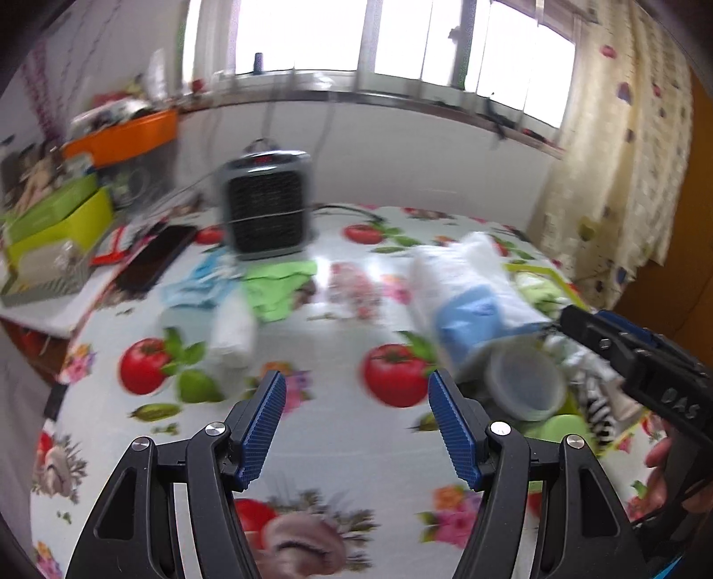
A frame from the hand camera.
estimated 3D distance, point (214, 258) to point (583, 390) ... 39.2 cm
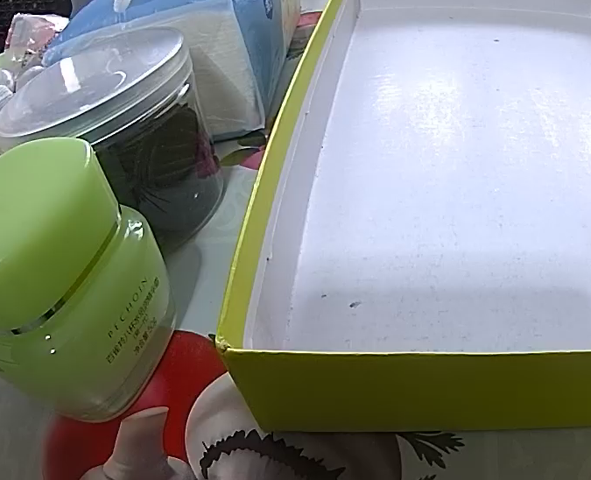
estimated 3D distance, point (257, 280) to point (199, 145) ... 7.3 cm
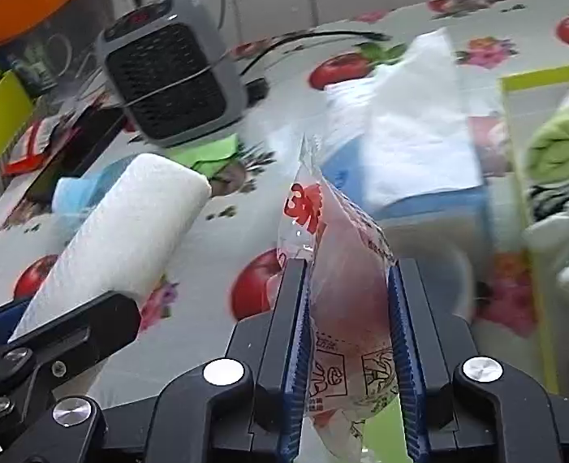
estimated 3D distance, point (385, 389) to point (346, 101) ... 20.4 cm
